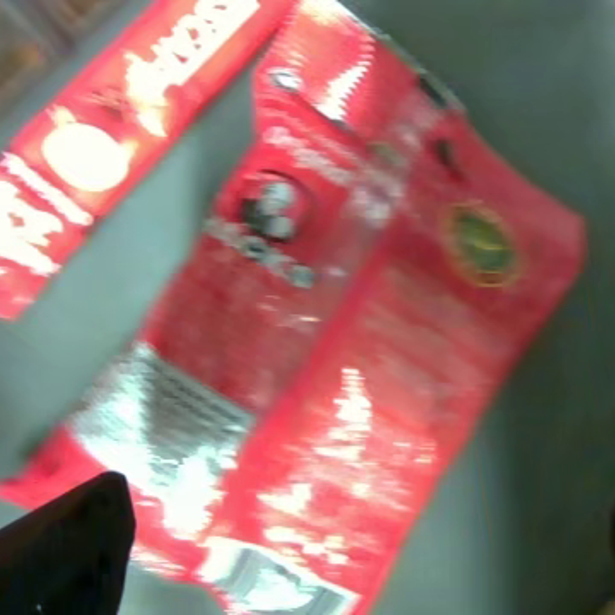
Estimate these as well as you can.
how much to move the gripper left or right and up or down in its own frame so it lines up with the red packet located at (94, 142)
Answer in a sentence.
It's 7.5 centimeters left and 4.7 centimeters up in the gripper's frame.

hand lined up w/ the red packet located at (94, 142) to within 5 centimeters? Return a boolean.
false

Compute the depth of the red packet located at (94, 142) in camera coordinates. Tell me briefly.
Maybe 15.1 centimeters.

